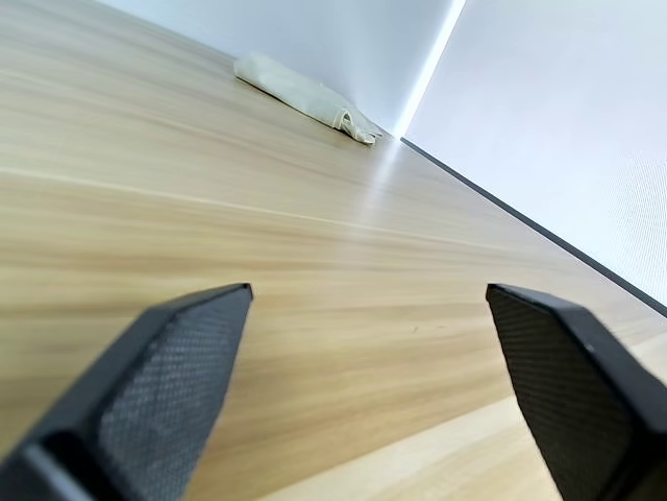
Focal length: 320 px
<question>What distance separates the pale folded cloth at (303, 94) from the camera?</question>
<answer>~56.1cm</answer>
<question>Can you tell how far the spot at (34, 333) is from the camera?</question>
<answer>~9.7cm</answer>
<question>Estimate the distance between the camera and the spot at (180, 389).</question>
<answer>~6.4cm</answer>
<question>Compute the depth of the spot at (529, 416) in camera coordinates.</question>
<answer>~7.7cm</answer>
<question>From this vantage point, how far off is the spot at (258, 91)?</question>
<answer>~53.4cm</answer>
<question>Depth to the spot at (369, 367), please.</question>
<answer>~14.7cm</answer>
